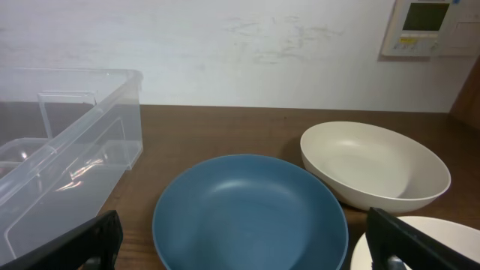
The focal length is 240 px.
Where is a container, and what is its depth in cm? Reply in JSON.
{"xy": [70, 133], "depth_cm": 22.5}
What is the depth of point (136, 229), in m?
0.293
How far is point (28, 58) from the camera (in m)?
0.583
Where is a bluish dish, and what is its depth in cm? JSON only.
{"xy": [249, 216], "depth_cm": 31.5}
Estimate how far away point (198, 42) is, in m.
0.564
